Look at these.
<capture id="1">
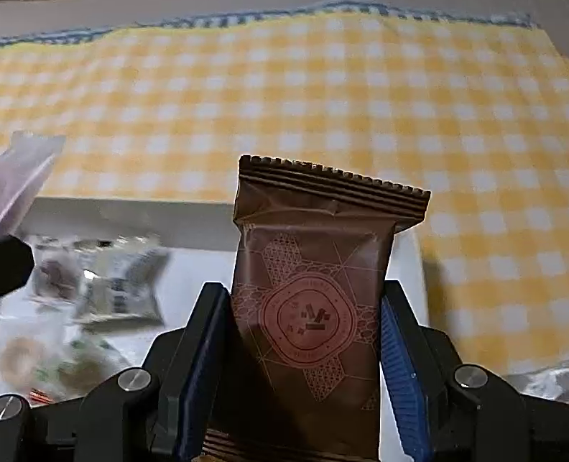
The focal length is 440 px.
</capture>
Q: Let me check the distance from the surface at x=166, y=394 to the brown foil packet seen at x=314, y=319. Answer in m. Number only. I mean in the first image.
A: 0.043
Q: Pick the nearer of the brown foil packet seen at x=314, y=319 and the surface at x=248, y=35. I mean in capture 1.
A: brown foil packet seen at x=314, y=319
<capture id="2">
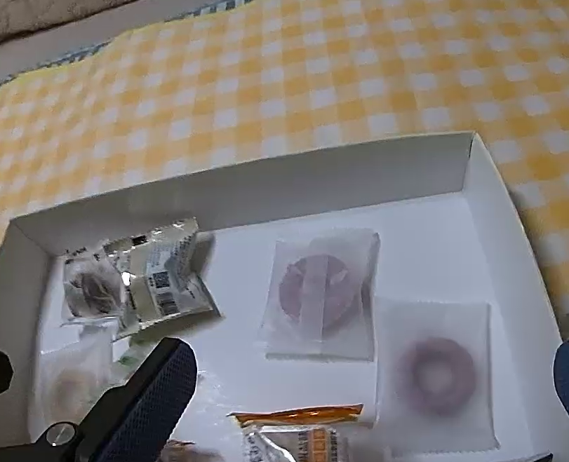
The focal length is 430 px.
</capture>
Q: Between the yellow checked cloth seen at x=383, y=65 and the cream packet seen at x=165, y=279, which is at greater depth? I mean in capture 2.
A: yellow checked cloth
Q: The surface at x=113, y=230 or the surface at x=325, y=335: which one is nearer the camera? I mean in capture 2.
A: surface at x=325, y=335
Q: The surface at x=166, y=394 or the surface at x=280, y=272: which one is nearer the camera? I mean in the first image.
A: surface at x=166, y=394
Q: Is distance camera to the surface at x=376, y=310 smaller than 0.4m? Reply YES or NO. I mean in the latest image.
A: YES
